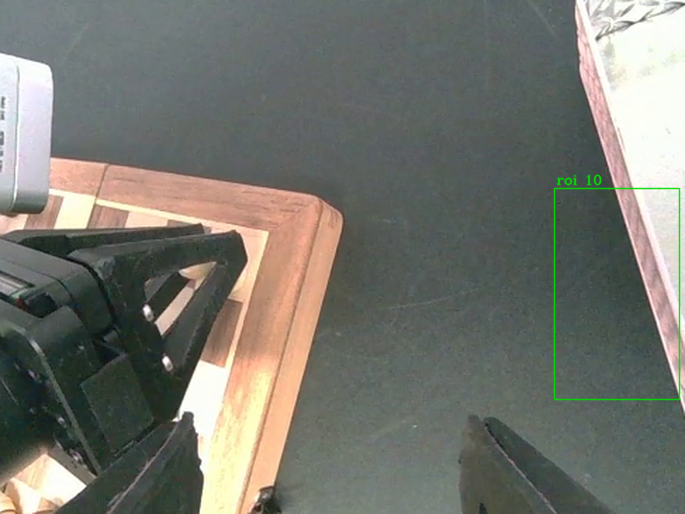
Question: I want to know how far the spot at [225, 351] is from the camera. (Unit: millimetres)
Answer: roughly 244 mm

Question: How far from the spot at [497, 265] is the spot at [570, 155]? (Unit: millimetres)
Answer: roughly 53 mm

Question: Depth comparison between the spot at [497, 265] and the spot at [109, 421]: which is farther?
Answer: the spot at [497, 265]

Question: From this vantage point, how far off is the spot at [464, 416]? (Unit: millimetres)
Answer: roughly 219 mm

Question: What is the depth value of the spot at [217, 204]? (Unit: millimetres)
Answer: roughly 265 mm

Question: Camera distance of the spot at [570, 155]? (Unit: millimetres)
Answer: roughly 225 mm

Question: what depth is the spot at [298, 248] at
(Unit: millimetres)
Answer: roughly 239 mm

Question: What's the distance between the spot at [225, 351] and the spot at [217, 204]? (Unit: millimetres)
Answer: roughly 71 mm

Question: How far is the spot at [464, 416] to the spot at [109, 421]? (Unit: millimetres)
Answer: roughly 133 mm

